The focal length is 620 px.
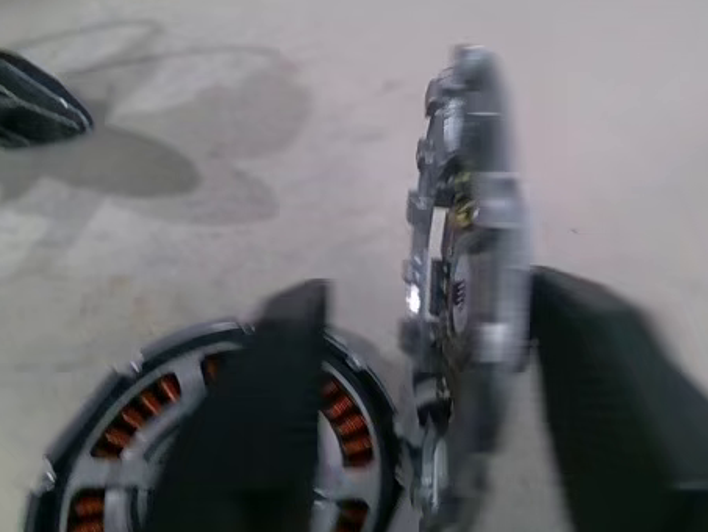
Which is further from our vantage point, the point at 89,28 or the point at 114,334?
the point at 89,28

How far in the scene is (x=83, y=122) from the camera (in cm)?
20.0

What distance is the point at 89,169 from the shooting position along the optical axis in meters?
0.263

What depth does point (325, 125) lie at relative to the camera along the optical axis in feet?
0.850

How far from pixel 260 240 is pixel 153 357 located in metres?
0.068

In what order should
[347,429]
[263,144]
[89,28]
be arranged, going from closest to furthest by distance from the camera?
[347,429]
[263,144]
[89,28]

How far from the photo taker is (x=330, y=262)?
0.211m

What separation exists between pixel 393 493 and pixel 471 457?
6.2 cm

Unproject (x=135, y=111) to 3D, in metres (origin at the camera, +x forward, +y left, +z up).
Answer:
(0.286, 0.102, 0.072)

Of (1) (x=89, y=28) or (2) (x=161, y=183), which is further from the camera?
(1) (x=89, y=28)

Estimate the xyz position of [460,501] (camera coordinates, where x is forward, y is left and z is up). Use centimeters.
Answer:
(9.2, -1.6, -3.5)

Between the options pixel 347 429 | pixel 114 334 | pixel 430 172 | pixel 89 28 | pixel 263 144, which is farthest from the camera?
pixel 89 28

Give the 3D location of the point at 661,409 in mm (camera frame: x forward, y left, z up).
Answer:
(66, -33, -16)

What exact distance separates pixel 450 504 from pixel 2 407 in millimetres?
159

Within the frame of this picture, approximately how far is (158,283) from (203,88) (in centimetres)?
11.7

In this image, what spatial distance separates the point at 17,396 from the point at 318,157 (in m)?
0.135

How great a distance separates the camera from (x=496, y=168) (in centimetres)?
9.6

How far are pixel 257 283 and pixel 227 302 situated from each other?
0.012 meters

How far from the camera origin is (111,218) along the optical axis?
0.792 feet

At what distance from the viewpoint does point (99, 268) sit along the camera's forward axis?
0.741 feet

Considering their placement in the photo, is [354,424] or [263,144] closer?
[354,424]

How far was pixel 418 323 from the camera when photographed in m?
0.121

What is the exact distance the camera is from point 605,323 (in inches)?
3.03
